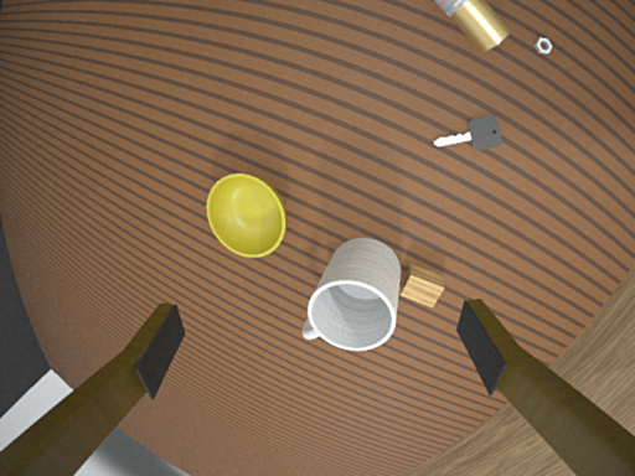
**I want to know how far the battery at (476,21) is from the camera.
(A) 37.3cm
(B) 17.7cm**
B

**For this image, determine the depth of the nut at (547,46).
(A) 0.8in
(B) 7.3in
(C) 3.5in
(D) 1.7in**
B

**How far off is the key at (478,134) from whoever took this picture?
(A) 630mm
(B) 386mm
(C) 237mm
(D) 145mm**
C

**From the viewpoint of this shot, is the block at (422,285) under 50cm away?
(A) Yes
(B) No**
A

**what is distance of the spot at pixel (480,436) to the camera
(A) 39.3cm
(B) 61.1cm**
B

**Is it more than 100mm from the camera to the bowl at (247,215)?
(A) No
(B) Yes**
B

